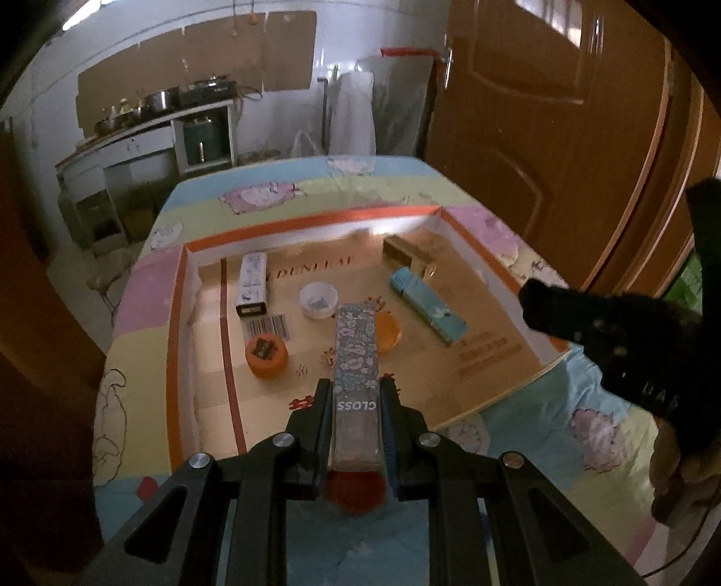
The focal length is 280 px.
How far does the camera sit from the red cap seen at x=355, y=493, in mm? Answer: About 134 millimetres
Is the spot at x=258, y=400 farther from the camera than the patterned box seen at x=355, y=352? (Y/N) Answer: Y
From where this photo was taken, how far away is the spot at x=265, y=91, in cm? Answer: About 134.1 centimetres
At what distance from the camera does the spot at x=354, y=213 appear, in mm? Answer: About 288 millimetres
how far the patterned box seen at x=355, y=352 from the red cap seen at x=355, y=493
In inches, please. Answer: About 3.4 inches
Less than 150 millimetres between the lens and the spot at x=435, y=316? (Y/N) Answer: N
